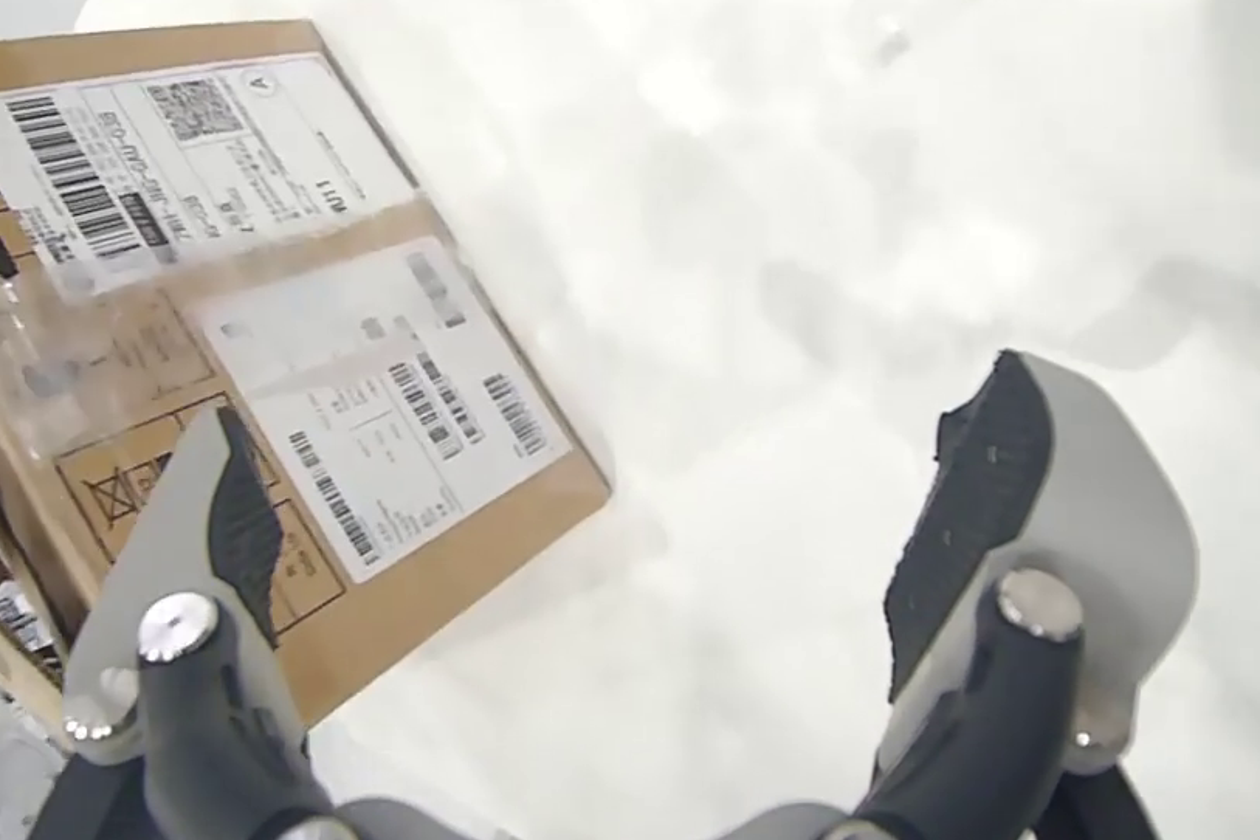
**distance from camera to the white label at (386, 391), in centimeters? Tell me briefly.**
The white label at (386, 391) appears at a camera distance of 24.8cm.

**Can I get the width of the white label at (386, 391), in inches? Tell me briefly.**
The physical width of the white label at (386, 391) comes out to 3.5in.

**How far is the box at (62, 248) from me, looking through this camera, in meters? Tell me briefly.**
The box at (62, 248) is at a depth of 0.213m.

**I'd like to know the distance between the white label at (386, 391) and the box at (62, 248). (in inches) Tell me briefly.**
distance from the white label at (386, 391) to the box at (62, 248) is roughly 4.0in

